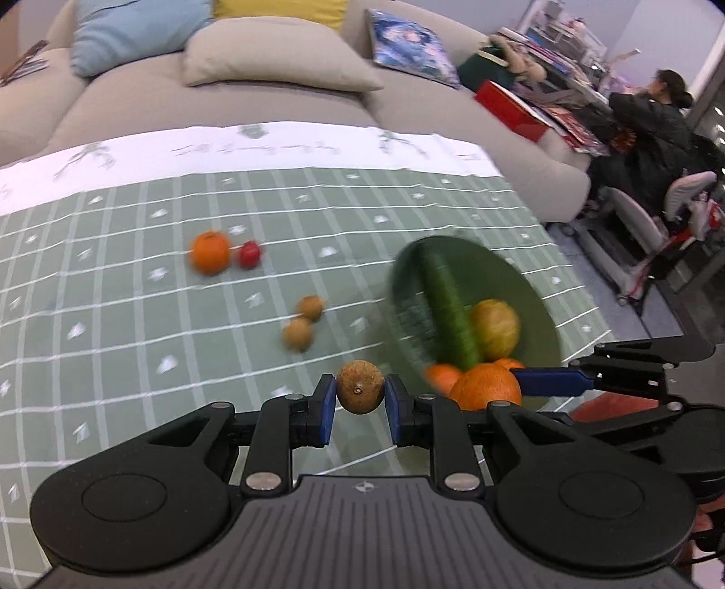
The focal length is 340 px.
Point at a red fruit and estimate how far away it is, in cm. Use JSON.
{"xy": [250, 254], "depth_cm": 32.9}
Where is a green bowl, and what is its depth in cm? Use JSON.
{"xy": [539, 313], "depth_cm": 33.7}
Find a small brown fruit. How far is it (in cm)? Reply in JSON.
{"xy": [360, 392], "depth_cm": 14.8}
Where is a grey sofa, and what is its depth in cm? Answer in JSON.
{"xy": [227, 104], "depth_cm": 52.9}
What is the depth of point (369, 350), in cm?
33.0
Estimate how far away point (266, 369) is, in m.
0.286
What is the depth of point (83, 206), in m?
0.311
